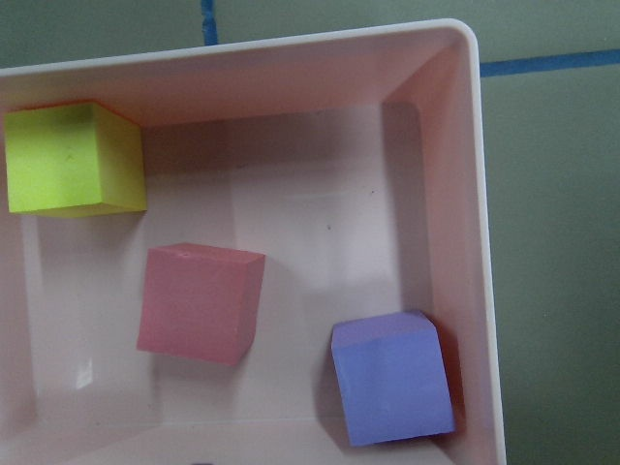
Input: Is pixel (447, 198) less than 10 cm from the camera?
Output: Nope.
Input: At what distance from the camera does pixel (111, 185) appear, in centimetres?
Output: 28.7 cm.
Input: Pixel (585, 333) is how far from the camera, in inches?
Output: 12.2 in.
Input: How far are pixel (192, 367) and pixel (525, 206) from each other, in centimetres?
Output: 26.6 cm.
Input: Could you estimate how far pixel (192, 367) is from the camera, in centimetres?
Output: 33.1 cm.
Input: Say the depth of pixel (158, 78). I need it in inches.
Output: 10.0 in.
